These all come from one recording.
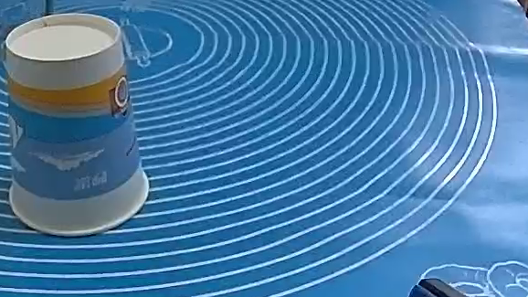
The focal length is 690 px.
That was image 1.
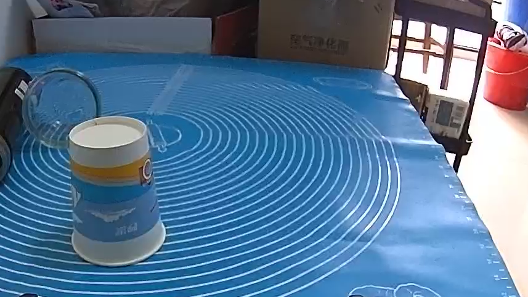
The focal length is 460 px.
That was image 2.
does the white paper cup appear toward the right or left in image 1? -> left
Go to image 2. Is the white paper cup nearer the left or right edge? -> left
